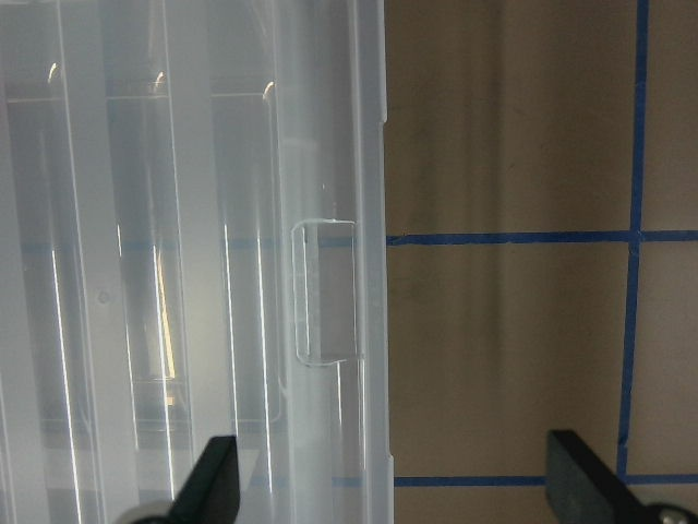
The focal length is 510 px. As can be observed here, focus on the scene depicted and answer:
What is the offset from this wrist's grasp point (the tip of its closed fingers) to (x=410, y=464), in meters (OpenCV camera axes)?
(0.047, 0.144, 0.346)

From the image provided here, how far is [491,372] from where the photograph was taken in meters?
0.492

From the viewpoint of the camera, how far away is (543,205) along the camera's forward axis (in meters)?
0.469

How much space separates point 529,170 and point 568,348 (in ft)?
0.571

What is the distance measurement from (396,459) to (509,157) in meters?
0.311

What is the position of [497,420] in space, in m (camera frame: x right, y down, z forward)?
(0.144, 0.156, 0.498)

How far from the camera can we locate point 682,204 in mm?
465

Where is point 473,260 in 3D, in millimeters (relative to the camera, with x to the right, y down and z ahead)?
(115, -2, 478)

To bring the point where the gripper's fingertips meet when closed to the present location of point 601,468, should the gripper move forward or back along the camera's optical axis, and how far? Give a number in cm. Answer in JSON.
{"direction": "back", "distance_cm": 3.9}

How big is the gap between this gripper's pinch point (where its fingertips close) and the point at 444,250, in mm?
333

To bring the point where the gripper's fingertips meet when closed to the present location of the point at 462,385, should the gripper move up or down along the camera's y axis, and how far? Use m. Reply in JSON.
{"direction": "down", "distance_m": 0.063}

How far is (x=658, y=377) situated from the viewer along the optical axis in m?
0.487

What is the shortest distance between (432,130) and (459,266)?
12.9 cm

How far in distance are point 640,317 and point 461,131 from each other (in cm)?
24.4

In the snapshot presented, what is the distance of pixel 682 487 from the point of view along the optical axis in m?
0.502

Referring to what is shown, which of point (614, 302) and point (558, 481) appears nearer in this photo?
point (558, 481)

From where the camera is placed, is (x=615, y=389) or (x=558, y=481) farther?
(x=615, y=389)

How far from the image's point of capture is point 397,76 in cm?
45.7

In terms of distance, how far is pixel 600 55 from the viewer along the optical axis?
0.450 meters

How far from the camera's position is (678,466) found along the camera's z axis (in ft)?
1.633

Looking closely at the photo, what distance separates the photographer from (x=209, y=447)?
138mm

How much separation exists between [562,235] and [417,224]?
0.443ft

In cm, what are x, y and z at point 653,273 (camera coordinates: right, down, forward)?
(28.3, 1.1, 47.4)

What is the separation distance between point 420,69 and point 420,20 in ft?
0.138

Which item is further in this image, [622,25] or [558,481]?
[622,25]
